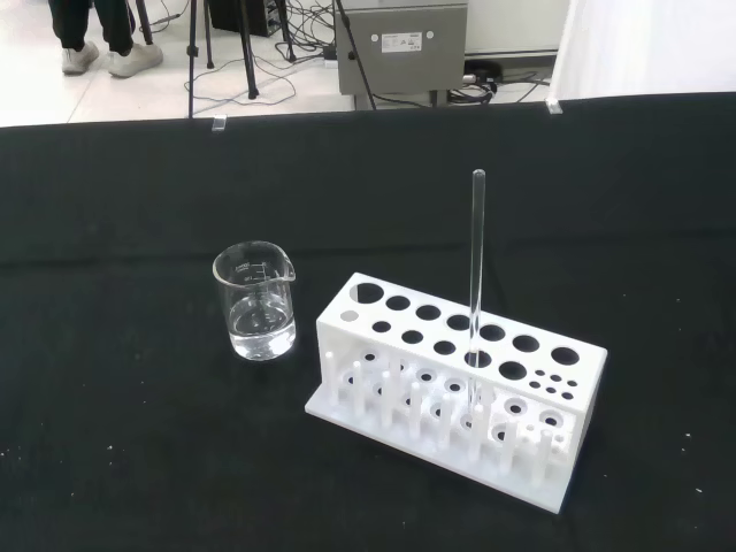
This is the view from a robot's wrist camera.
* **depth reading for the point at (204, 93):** 280.9cm
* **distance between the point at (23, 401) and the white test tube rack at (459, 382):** 39.8cm
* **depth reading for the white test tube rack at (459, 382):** 58.8cm
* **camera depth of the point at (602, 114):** 103.6cm
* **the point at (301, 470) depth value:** 58.5cm
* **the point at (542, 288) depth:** 74.9cm
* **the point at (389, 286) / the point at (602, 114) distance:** 57.8cm
